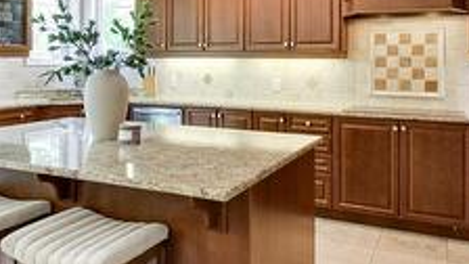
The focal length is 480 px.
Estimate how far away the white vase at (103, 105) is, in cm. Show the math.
Opposite edges: (105, 69), (105, 141)
Actual size ~ 36.0 cm
Apparent size = 141 - 69 = 72 px
Depth = focal length * actual size / apparent size = 480 * 36.0 / 72 = 240.0 cm
